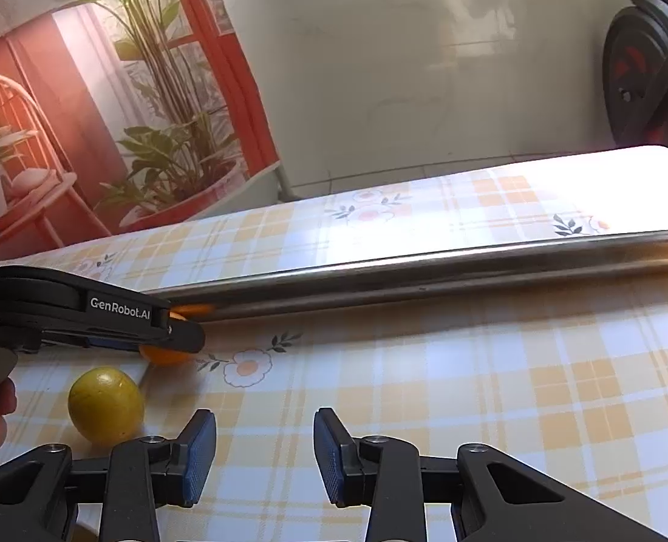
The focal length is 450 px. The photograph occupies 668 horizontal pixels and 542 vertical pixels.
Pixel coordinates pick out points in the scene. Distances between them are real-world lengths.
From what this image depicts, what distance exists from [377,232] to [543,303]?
0.14 m

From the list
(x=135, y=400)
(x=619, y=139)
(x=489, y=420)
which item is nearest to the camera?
(x=489, y=420)

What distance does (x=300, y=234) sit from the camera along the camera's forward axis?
369 millimetres

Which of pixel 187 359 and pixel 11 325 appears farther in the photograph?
pixel 187 359

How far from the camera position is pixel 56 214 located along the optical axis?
846mm

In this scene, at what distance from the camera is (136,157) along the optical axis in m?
0.94

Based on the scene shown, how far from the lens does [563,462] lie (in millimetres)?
177

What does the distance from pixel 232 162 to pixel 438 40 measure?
0.68m

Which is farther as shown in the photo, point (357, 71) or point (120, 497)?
point (357, 71)

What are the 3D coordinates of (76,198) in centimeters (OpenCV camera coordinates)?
(-55.4, -17.2, 87.1)

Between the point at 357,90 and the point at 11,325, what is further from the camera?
the point at 357,90

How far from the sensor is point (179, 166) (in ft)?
3.31

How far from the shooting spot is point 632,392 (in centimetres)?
19.2

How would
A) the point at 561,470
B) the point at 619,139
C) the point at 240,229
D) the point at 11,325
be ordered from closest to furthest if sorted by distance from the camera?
the point at 11,325 → the point at 561,470 → the point at 240,229 → the point at 619,139

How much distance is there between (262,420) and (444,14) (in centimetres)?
122.7

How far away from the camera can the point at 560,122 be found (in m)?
1.25

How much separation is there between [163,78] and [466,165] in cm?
91.5

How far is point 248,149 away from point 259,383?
954 millimetres

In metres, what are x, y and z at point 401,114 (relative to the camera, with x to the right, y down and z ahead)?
(0.210, -0.467, 1.295)

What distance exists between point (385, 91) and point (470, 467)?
1.30m

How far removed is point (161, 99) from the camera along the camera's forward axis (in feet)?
3.03

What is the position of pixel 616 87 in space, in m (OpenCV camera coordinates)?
(0.756, -0.491, 0.953)

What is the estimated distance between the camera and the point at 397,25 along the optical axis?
112.6 centimetres
